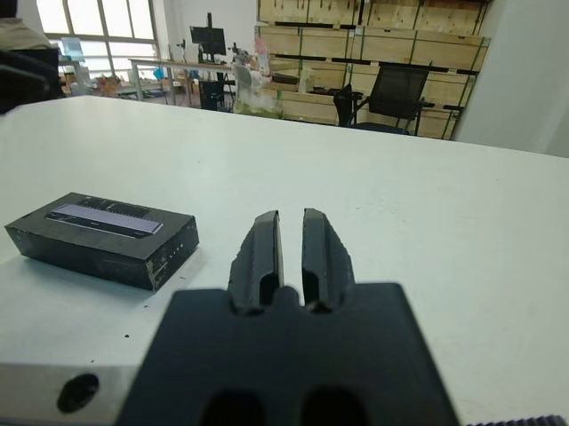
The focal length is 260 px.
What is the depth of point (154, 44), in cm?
419.1
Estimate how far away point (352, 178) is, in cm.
36.7
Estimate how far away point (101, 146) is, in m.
0.42
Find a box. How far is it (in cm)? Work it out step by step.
Position in the image: (119, 241)
Edges: (14, 221), (189, 256)
Apparent span = sqrt((189 - 14)**2 + (256 - 221)**2) = 178 px
Physical span ~ 12.2 cm
Distance from the camera = focal length * physical span / apparent span = 260 * 12.2 / 178 = 17.8 cm
